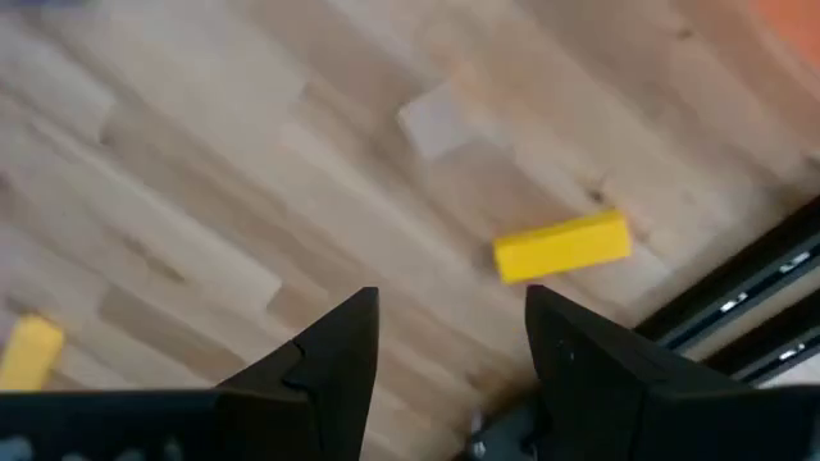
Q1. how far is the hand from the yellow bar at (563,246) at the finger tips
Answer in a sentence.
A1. The separation between the fingertips and the yellow bar at (563,246) measures 15.3 centimeters.

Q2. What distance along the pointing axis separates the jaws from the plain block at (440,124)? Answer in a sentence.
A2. Measured along the approach axis, the fingertips are short of the plain block at (440,124) by 14.4 centimeters.

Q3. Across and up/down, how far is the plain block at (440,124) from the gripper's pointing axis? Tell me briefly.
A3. Move the gripper 0.1 centimeters right and 3.0 centimeters up.

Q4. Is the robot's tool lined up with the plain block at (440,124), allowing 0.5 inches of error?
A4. No.

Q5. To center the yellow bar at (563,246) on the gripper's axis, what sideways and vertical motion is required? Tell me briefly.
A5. Go 7.3 centimeters right and 3.7 centimeters down.

